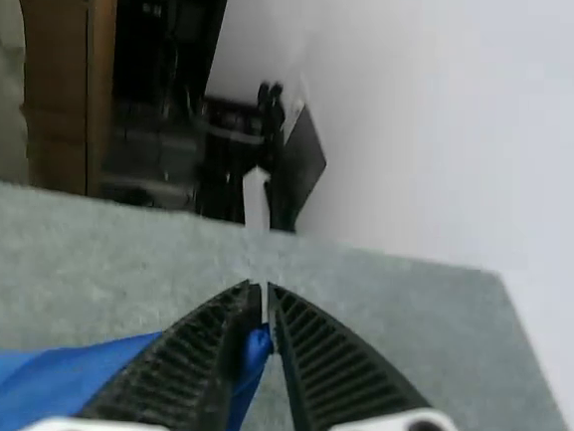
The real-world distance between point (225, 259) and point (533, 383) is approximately 35 centimetres.
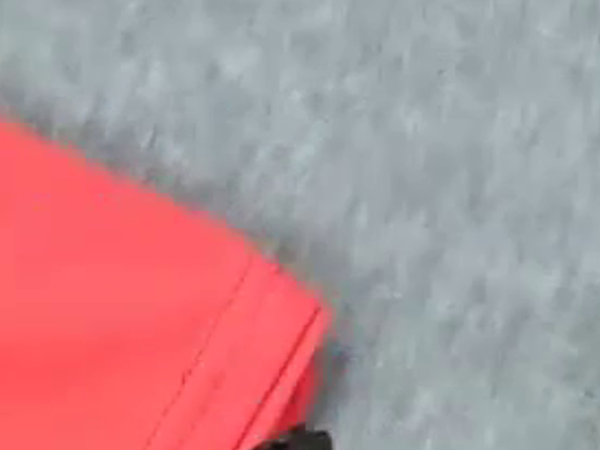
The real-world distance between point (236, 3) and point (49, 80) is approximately 5 centimetres.
